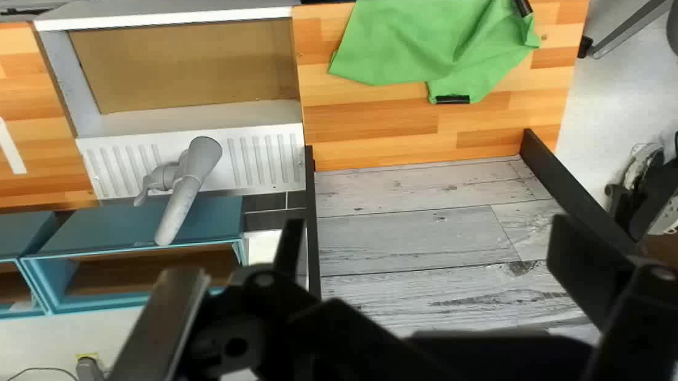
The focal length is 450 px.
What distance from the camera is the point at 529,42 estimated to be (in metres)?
0.599

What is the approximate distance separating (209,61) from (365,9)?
0.262m

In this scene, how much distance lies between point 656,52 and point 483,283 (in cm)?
103.7

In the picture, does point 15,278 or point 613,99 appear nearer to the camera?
point 15,278

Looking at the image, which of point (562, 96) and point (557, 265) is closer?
point (557, 265)

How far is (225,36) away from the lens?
67.5 cm

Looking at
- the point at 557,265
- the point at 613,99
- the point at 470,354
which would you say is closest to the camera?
the point at 470,354

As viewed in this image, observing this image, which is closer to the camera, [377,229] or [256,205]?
[377,229]

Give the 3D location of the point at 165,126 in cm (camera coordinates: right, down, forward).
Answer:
(-25.7, -9.6, 67.4)

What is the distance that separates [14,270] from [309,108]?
503 millimetres

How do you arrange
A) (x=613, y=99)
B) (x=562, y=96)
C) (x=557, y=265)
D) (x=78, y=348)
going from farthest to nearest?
1. (x=78, y=348)
2. (x=613, y=99)
3. (x=562, y=96)
4. (x=557, y=265)

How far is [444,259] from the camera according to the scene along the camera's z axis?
522 millimetres

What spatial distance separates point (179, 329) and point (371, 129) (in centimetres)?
59.4

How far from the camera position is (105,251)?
572mm

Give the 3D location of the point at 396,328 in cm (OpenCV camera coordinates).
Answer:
(5.7, 13.5, 44.2)

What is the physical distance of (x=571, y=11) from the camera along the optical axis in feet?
1.960

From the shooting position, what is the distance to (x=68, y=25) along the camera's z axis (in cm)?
58.1

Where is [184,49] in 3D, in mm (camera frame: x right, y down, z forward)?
(-233, -213, 683)

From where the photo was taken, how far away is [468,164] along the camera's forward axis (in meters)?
0.694

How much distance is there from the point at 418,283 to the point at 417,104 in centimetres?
28.2

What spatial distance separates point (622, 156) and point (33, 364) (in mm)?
2266

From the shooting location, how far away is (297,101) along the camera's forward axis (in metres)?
0.722

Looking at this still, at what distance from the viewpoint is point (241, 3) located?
63.0cm
